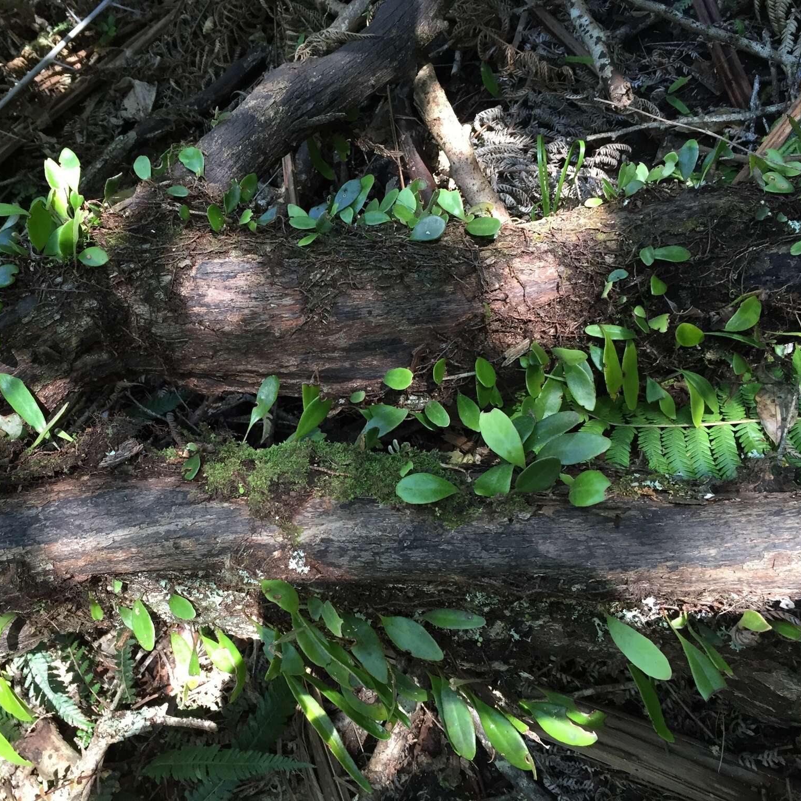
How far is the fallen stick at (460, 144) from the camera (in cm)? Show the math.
Edges: (421, 64), (502, 221)
Physical size ~ 17.4 cm
Size in pixels = sqrt((502 - 421)**2 + (221 - 64)**2) = 177 px
Focal length ~ 810 px
Distance = focal length * physical size / size in pixels = 810 * 17.4 / 177 = 79.6 cm
